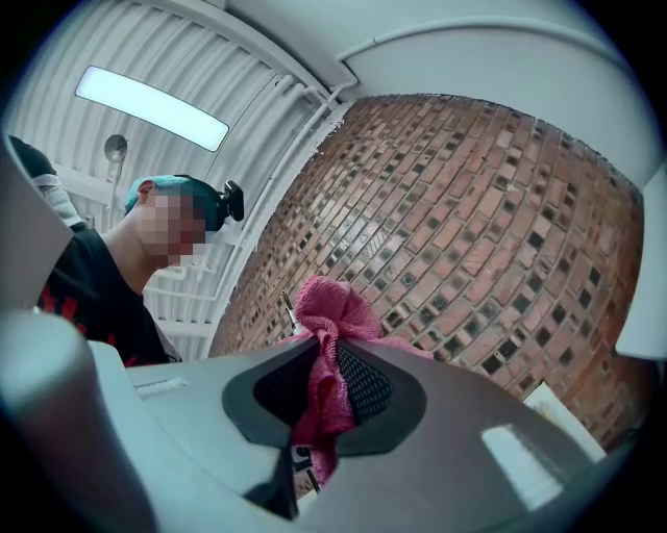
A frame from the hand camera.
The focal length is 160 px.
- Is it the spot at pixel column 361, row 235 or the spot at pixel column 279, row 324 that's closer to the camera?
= spot at pixel column 361, row 235
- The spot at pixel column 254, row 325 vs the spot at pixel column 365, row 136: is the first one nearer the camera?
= No.
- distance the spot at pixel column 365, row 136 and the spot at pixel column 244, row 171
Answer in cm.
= 91.7
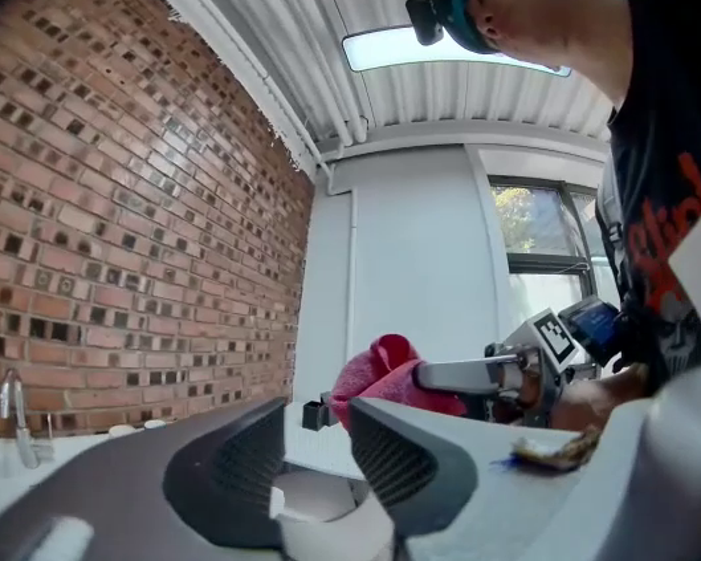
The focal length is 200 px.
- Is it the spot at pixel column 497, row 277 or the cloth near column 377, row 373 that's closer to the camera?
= cloth near column 377, row 373
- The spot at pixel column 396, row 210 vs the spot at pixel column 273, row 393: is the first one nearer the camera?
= No.
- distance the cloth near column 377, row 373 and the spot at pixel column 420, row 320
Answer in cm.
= 107.2
